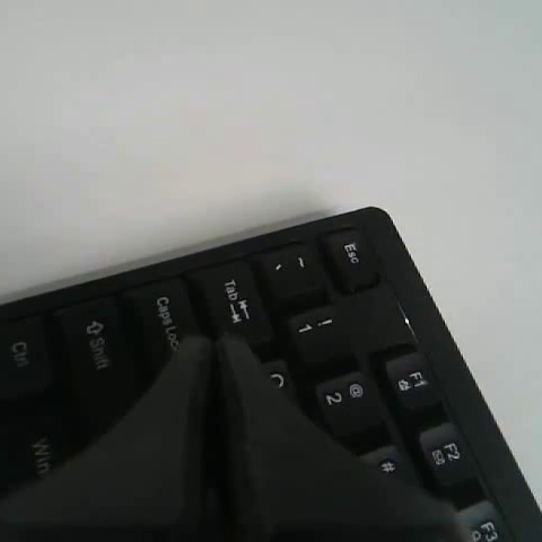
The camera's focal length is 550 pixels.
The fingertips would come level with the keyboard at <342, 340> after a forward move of 3 cm.
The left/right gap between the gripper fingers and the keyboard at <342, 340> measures 4 cm right.
